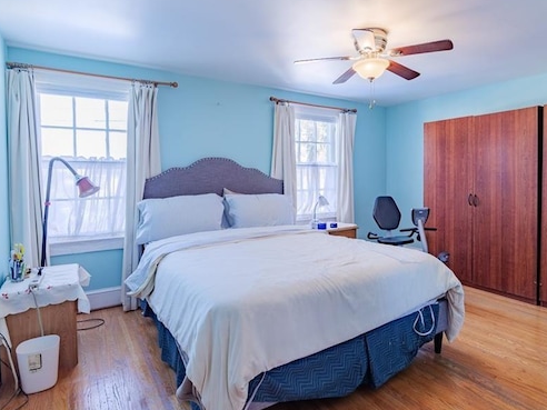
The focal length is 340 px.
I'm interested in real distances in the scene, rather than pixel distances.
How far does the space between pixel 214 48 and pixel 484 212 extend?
3269 millimetres

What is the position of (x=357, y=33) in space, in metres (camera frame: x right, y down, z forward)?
(0.59, -1.20, 2.32)

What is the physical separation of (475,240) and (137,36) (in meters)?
3.92

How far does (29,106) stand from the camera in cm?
305

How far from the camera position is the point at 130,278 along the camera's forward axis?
2857mm

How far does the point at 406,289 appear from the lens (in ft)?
6.86

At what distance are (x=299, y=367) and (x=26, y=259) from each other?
2.57 metres

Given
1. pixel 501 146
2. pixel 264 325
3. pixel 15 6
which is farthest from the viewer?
pixel 501 146

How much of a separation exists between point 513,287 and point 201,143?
12.1 feet

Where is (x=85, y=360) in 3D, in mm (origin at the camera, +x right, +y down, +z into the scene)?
(-1308, 1088, 2582)

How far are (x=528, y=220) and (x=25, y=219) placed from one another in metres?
4.65

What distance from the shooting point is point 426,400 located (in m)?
1.94

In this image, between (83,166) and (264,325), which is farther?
(83,166)

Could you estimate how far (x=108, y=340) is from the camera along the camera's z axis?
2.87 m

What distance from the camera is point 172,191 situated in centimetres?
364

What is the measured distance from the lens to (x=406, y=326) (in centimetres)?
212

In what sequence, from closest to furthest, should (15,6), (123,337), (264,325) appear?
1. (264,325)
2. (15,6)
3. (123,337)

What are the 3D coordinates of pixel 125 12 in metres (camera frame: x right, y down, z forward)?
(-1.00, -1.31, 2.39)

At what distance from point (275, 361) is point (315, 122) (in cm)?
369

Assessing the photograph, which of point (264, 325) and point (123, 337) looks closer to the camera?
point (264, 325)

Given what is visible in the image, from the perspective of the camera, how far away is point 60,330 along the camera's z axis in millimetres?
2454

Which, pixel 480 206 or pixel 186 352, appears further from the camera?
pixel 480 206

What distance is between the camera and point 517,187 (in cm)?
335
